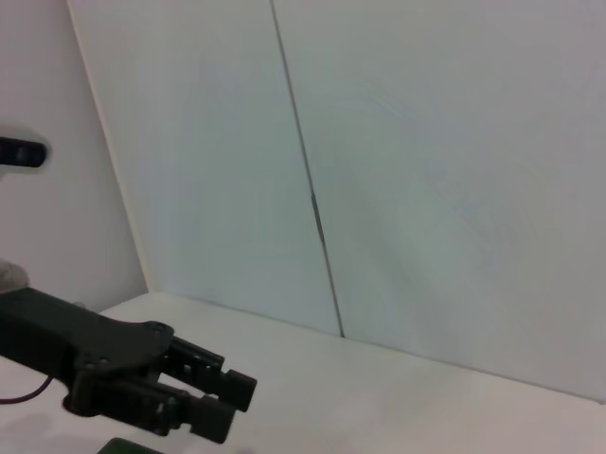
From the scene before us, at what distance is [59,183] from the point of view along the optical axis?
2.564 ft

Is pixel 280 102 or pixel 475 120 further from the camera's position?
pixel 280 102

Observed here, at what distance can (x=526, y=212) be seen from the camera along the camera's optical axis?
0.40 meters

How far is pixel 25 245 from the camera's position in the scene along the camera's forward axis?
764 mm

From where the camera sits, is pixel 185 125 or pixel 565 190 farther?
pixel 185 125

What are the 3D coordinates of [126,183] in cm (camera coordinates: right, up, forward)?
(-24.9, 6.1, 78.4)

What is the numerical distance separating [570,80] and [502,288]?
15.7 cm

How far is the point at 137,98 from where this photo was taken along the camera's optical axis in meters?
0.69

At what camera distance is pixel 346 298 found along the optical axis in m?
0.55

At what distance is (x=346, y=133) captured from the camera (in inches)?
19.13

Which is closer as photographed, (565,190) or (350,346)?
(565,190)

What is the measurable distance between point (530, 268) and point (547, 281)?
0.046ft

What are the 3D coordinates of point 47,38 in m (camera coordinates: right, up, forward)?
(-0.341, 0.249, 0.756)

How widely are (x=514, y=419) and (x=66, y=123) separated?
0.66 meters

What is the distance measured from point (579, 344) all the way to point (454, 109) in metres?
0.19

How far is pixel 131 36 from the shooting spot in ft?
2.18

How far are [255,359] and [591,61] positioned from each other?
384 mm

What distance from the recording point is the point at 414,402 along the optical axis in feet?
1.46

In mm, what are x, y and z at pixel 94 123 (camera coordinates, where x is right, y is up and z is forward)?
(-298, 146, 801)

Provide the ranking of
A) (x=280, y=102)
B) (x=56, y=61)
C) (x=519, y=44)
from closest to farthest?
(x=519, y=44), (x=280, y=102), (x=56, y=61)

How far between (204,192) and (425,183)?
0.30 m

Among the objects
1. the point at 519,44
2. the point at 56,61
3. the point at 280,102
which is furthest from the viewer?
the point at 56,61

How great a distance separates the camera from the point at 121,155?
76.8 centimetres
